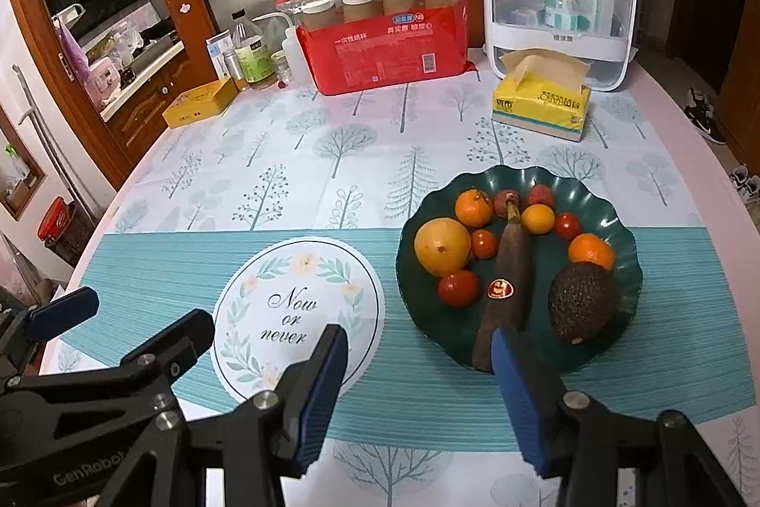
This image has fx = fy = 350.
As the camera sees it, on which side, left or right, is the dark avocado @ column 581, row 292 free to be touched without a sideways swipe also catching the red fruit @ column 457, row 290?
right
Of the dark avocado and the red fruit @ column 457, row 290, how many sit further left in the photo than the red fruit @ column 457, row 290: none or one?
none
